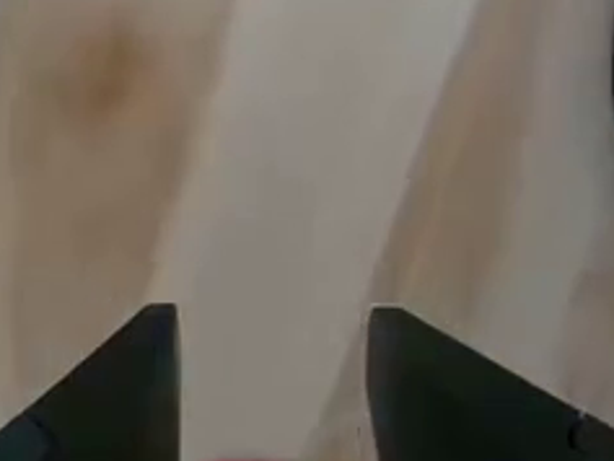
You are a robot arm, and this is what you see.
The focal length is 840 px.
Checking: how far is the spot at pixel (107, 273) from my camera right now? In m, please. Roughly is fine. It's about 0.15 meters away.
Now determine: the spot at pixel (558, 337) or the spot at pixel (19, 161), which is farther from the camera? The spot at pixel (558, 337).
From where this photo was taken, how far away is the spot at pixel (462, 244)? In m, please. Roughly is fine. It's 0.18 meters away.
Find the distance between the spot at pixel (1, 350) and the camera. In m, please. Roughly is fine. That's 0.15 meters.
Using depth, how far is the spot at pixel (576, 325) from the spot at pixel (462, 244)? In m, please. Roughly is fine. Somewhere around 0.04 meters.
